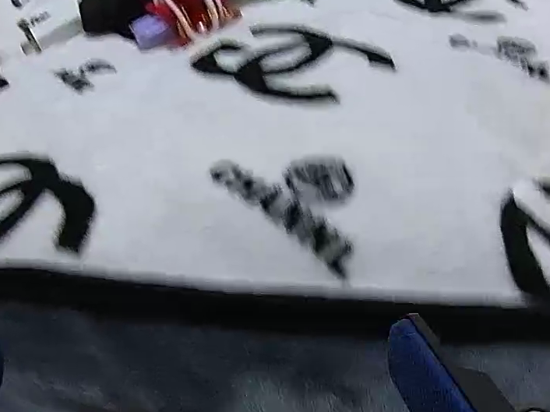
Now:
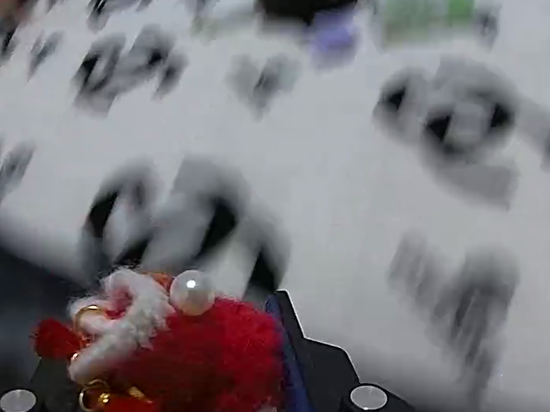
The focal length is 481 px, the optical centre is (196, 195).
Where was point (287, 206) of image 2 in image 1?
[106, 156]
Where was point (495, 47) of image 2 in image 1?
[316, 2]
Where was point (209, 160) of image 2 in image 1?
[30, 140]
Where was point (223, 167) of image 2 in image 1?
[44, 141]
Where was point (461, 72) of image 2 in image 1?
[280, 23]
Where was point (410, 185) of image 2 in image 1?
[232, 112]
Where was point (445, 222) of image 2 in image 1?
[273, 132]
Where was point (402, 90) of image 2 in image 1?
[221, 48]
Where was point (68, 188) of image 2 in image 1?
out of view
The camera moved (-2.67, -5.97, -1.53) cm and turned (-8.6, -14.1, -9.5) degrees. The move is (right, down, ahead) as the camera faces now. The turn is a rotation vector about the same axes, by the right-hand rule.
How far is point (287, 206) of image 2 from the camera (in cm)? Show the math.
Match in image 1: (106, 156)
Lens distortion: small
With the camera's turn undone = (106, 156) rotated by (8.6, 14.1, 9.5) degrees = (238, 78)
Shift in y = 78 - 206 = -128 px
Pixels from centre = 78 - 195 = -117 px
Depth = (focal length * move down - pixels from centre * move ahead) / shift = (481 * (-5.97) - (-117) * (-1.53)) / (-128) = (-2871.57 - 179.01) / (-128) = -3050.58 / (-128) = 23.8 cm
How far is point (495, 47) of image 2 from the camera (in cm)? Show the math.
Match in image 1: (316, 2)
Lens distortion: too large to triangulate
Estimated depth: about 29.3 cm
